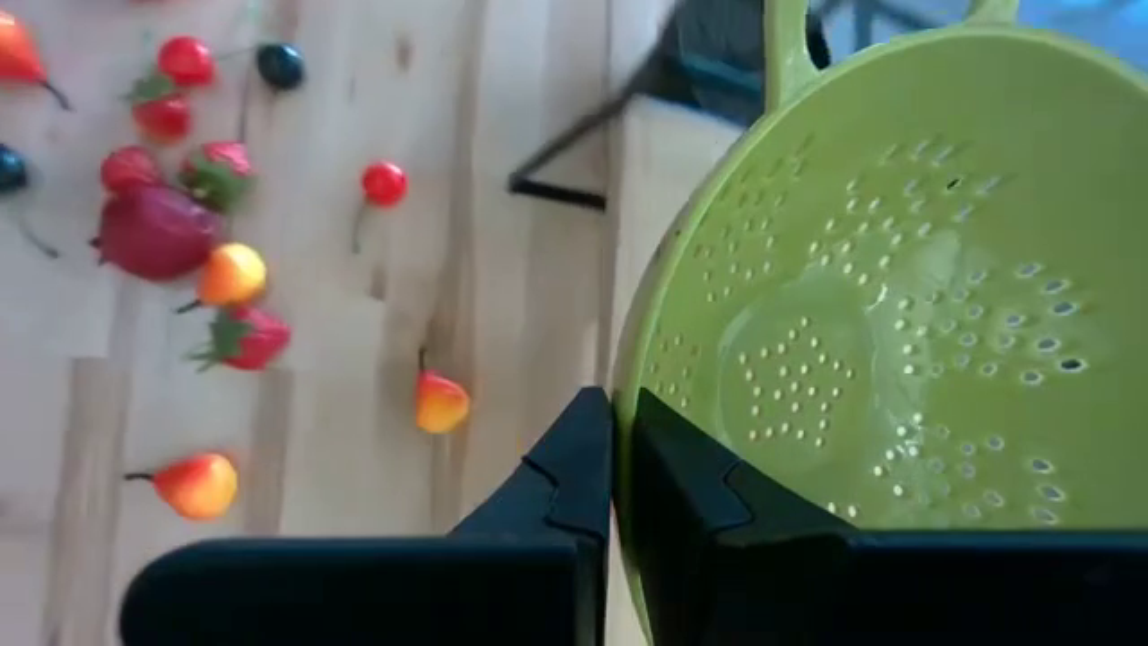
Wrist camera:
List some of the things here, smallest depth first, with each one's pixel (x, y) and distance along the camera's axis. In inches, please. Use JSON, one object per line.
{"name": "black metal stand", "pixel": [673, 72], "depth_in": 9.3}
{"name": "red strawberry", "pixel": [156, 234], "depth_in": 10.7}
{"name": "red strawberry", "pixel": [124, 169], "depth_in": 11.2}
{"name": "red strawberry", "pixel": [216, 174], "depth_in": 11.4}
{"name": "red strawberry", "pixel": [246, 338], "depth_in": 11.4}
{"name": "red strawberry", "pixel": [160, 110], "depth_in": 11.6}
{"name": "red cherry", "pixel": [185, 60], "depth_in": 11.7}
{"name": "red cherry", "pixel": [384, 183], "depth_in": 13.2}

